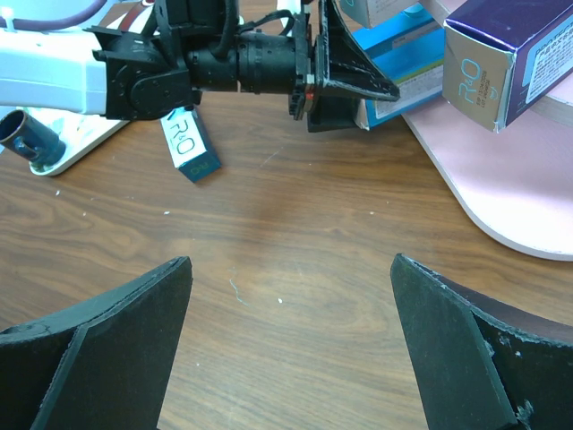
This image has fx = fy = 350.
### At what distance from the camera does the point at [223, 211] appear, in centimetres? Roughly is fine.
46 centimetres

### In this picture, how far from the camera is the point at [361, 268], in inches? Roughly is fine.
15 inches

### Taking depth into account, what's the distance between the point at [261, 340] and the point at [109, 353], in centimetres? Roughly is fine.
30 centimetres

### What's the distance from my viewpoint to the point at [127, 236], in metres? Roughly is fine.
0.49 metres

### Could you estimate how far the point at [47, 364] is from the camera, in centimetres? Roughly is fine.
6 centimetres

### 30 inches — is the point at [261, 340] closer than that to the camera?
yep

